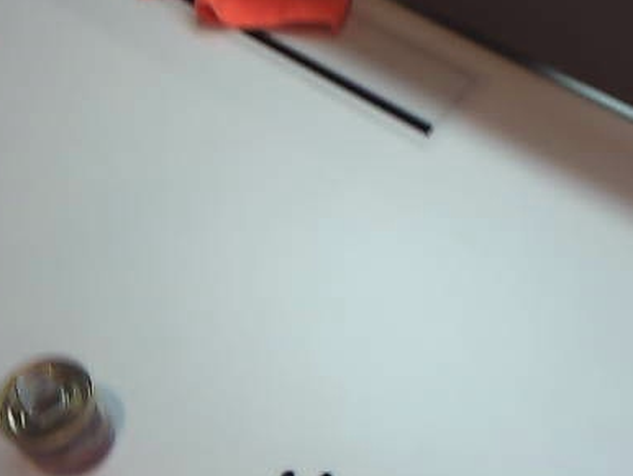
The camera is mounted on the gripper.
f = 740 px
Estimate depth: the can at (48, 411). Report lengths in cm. Maybe 42.7 centimeters.
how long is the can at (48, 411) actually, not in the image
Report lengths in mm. My estimate is 79 millimeters.
